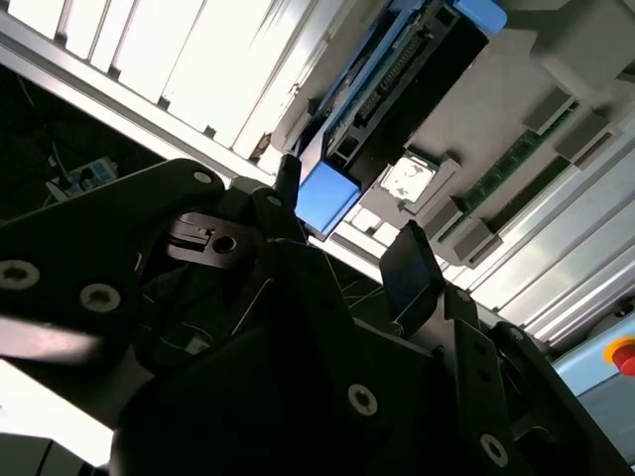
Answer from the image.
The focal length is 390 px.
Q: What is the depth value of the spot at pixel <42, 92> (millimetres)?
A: About 1108 millimetres.
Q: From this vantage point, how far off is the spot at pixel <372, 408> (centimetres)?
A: About 6.4 centimetres.
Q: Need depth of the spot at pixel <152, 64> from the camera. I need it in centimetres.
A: About 28.6 centimetres.
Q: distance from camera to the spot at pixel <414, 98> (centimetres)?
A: About 14.2 centimetres.
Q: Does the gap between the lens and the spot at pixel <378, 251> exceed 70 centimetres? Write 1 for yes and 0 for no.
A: 0
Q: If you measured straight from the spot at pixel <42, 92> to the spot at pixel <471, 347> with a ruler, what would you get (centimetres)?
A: About 137.6 centimetres.
